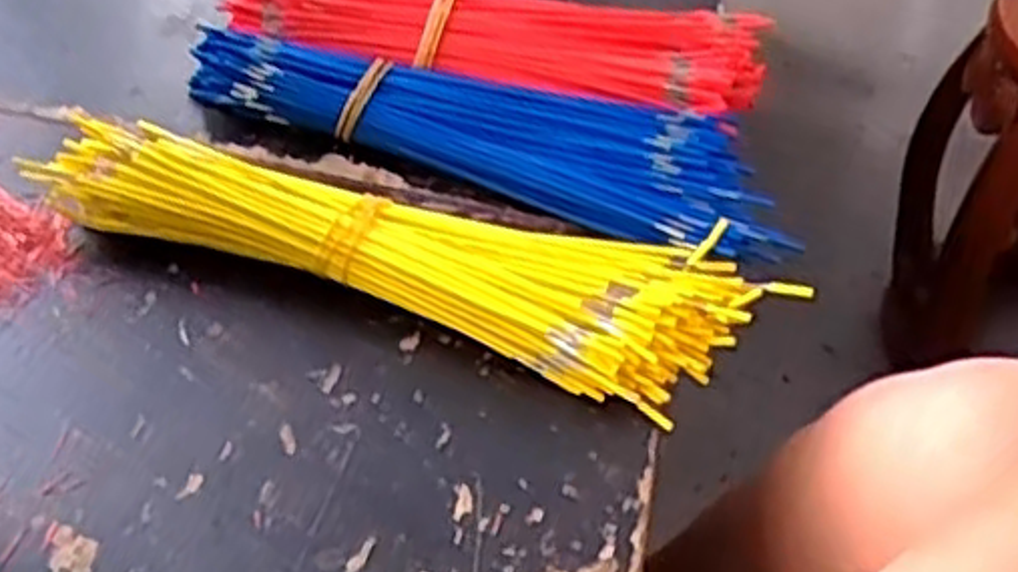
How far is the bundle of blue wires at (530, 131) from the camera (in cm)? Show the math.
Edges: (190, 89), (764, 196)
Actual size ≈ 25.2 cm
Size in pixels = √((764 − 190)² + (196 − 89)²) = 584 px
Focal length ≈ 1160 px
Distance from the camera = focal length × actual size / size in pixels = 1160 × 25.2 / 584 = 50.1 cm
